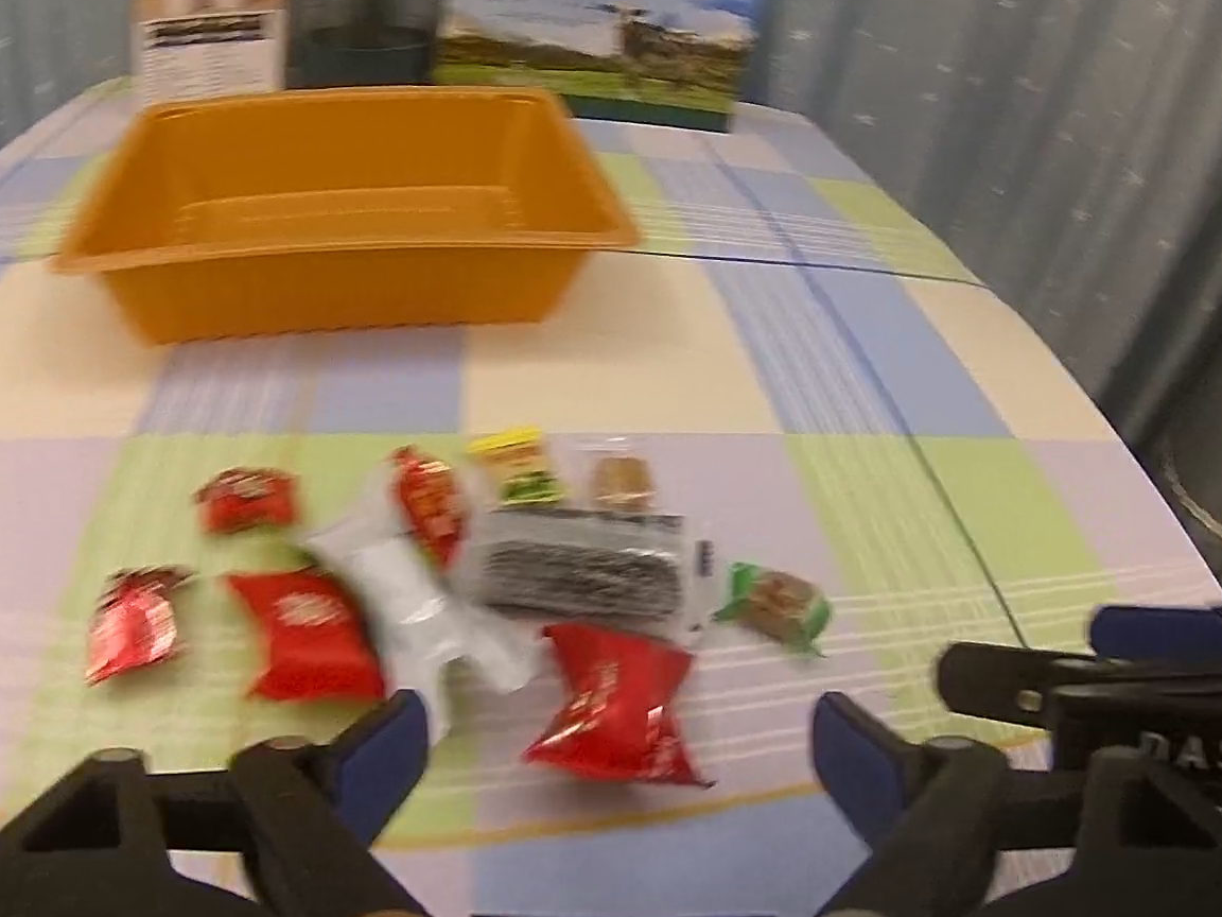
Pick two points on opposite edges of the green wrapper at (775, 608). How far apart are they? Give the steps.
Physical span ≈ 2.3 cm
Edges: (767, 634), (787, 573)
Apparent span = √((787 - 767)² + (634 - 573)²) = 64 px
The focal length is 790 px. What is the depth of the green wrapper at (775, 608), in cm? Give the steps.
Depth = focal length · physical span / apparent span = 790 · 2.3 / 64 = 28.4 cm
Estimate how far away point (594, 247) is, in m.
0.345
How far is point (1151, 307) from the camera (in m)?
1.053
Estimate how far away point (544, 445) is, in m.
0.317
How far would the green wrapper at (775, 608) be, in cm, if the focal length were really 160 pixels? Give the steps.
Depth = focal length · physical span / apparent span = 160 · 2.3 / 64 = 5.8 cm
